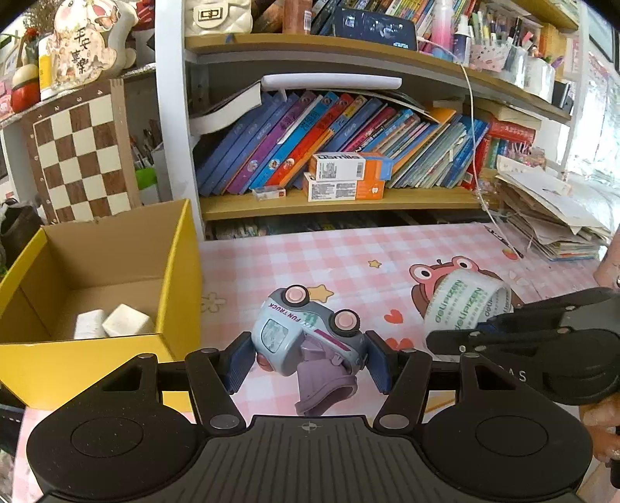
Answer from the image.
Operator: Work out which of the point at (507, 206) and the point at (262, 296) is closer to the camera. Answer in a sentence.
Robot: Of the point at (262, 296) and the point at (507, 206), the one nearer the lens is the point at (262, 296).
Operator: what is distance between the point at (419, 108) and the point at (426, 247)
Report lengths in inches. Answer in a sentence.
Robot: From the point at (419, 108) to the point at (426, 247) it is 12.1 in.
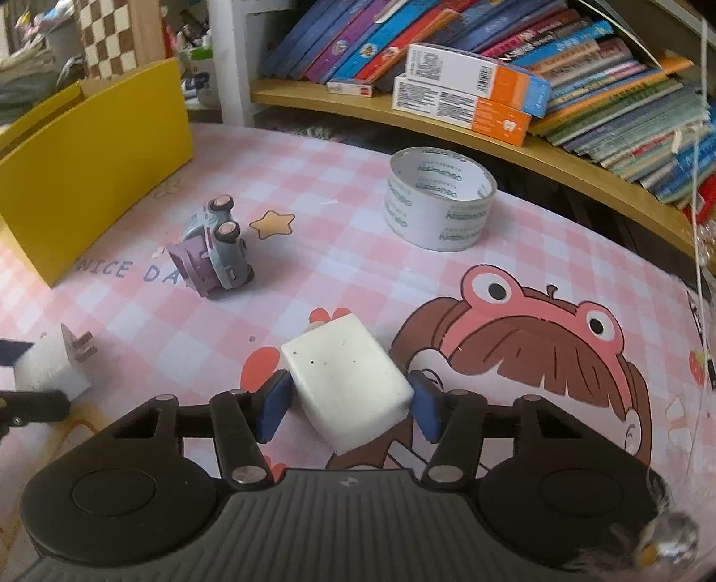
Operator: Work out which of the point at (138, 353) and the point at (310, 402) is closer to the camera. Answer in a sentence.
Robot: Of the point at (310, 402) and the point at (138, 353), the one nearer the lens is the point at (310, 402).
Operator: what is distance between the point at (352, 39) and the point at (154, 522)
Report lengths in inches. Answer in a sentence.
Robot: From the point at (352, 39) to the point at (154, 522) it is 17.8 in.
